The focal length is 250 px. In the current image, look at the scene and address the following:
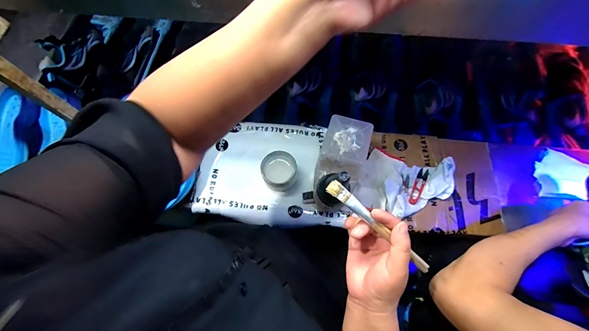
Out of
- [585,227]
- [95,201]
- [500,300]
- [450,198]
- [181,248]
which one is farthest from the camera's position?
[450,198]

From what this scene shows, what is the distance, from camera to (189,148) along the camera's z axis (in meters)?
0.287

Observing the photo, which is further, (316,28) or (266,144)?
(266,144)

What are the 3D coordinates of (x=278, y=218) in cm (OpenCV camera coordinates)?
(-3.7, 12.4, 58.8)

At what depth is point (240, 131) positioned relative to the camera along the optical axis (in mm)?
665

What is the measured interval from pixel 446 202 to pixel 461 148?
0.528 ft

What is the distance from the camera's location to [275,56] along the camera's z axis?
0.777ft

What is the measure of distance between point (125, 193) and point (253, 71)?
165mm

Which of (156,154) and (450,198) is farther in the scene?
(450,198)

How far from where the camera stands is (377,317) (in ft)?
0.981

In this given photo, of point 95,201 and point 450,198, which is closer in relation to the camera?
point 95,201

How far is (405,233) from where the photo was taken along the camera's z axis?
0.281m

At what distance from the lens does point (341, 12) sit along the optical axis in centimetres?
22.7

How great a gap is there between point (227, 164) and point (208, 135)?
0.356 meters

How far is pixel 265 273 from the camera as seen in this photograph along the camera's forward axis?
0.315 meters

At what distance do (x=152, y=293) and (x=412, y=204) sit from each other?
539 millimetres

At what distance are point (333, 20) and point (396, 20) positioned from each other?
0.528 feet

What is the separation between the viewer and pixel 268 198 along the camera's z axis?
0.604 m

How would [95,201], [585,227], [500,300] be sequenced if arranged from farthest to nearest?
[585,227], [500,300], [95,201]

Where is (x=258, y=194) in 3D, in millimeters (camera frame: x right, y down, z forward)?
(-85, 71, 608)

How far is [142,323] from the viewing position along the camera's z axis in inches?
7.37

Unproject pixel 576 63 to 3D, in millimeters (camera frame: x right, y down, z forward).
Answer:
(899, -325, 807)

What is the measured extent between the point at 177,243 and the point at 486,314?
432mm
